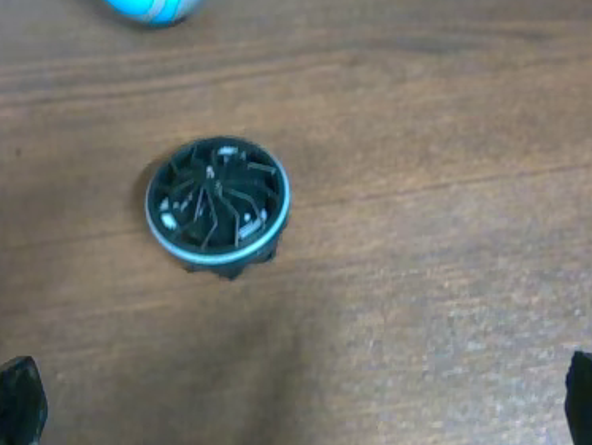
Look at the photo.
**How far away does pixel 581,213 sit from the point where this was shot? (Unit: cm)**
About 20.7 centimetres

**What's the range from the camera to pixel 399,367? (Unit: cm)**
About 18.1 centimetres

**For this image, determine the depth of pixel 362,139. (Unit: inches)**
About 8.9 inches

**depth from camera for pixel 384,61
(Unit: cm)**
About 24.6 centimetres

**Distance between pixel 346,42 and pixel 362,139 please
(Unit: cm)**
About 5.9 centimetres

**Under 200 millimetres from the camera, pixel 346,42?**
No

